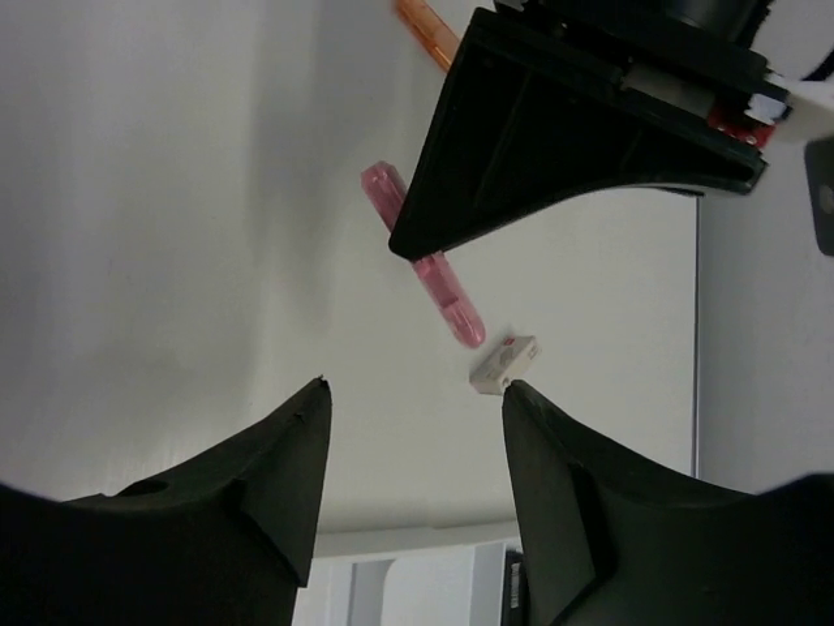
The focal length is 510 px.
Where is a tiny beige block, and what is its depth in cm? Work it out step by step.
Pixel: (503, 364)
Edges: (479, 391), (532, 336)
Size in pixels = √((532 - 479)² + (391 - 336)²) = 76 px
Actual size ≈ 6.1 cm
Depth = focal length · actual size / size in pixels = 510 · 6.1 / 76 = 40.9 cm
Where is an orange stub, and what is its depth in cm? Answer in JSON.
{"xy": [422, 25], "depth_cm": 37.9}
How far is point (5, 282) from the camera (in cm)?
24.2
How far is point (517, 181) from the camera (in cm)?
17.3
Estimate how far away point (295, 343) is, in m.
0.322
